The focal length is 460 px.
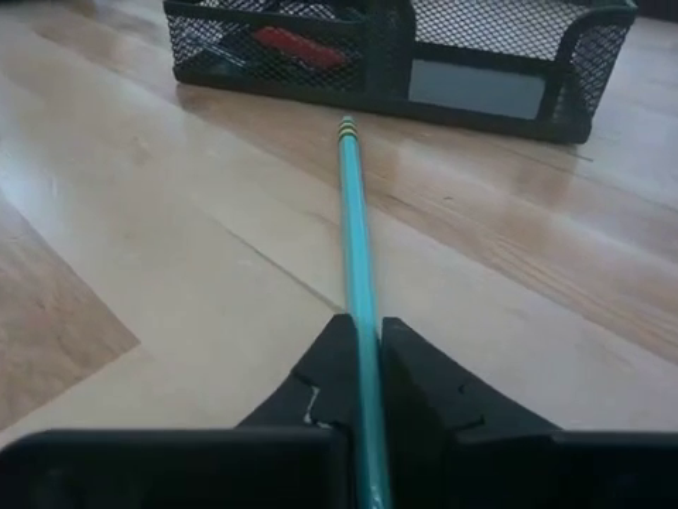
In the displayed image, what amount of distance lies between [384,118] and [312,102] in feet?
0.13

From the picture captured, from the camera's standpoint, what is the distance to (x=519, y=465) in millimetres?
43

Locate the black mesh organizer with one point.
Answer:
[490,57]

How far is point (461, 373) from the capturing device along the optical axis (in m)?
0.08

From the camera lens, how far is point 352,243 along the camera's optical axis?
13.7 centimetres

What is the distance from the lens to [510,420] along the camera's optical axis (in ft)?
0.20

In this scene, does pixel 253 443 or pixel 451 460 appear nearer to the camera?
pixel 253 443

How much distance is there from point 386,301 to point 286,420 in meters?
0.08

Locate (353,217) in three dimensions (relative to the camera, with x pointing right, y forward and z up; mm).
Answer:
(5, 148, 12)

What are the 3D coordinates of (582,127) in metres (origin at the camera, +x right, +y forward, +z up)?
(0.112, 0.213, 0.058)

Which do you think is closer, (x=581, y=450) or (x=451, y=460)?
(x=581, y=450)

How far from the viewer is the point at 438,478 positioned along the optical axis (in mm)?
63

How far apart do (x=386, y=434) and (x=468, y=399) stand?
1.09 inches

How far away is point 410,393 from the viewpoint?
7.4 cm

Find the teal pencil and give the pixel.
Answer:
[356,255]

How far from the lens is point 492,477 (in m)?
0.05

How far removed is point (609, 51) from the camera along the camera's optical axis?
0.641 feet

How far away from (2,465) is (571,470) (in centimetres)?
4.4

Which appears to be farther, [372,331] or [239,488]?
[372,331]
